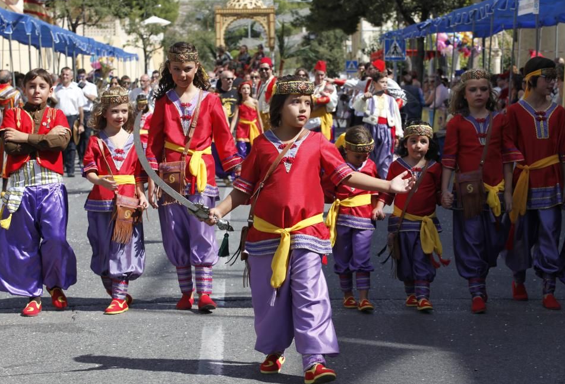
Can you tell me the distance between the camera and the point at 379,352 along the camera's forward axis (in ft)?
18.7

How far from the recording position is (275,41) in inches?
2563

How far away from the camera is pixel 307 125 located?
1370 cm

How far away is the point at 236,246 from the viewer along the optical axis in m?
9.66

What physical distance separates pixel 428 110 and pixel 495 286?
14.1 metres

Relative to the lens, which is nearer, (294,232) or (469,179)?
(294,232)

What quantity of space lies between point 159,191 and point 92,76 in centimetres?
2247

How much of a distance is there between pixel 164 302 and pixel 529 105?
10.2 ft

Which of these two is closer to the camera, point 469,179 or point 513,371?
point 513,371

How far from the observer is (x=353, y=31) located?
1624 inches

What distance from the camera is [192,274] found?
8.37 meters

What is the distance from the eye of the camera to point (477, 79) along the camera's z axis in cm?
670

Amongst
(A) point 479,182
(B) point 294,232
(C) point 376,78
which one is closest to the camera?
(B) point 294,232

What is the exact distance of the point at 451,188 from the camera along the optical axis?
671 cm

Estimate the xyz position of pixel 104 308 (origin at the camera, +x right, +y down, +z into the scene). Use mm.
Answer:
(-1328, 866, 6994)

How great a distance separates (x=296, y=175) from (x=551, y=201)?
2.50 metres

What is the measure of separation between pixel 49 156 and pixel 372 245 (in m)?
3.99

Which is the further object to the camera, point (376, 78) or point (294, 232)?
point (376, 78)

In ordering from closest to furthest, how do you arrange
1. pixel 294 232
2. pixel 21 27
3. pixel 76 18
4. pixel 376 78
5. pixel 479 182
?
pixel 294 232, pixel 479 182, pixel 376 78, pixel 21 27, pixel 76 18

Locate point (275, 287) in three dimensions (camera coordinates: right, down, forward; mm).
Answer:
(-35, 513, 5045)

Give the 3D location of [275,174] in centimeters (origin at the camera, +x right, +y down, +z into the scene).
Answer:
(-4, -10, 517)

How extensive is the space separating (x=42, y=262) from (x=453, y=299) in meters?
3.10

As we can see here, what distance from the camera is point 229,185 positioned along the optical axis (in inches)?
582
